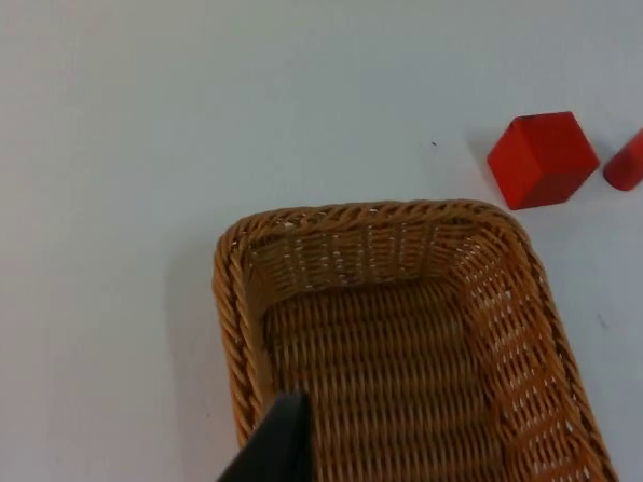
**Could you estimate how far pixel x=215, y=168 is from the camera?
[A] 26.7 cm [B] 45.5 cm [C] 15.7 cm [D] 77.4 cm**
B

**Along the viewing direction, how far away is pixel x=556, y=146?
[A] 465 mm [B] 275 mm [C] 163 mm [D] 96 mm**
A

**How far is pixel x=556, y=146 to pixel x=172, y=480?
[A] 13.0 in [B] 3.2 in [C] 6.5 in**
A

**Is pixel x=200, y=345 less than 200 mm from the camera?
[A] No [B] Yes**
A

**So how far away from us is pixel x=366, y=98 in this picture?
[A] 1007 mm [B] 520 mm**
B

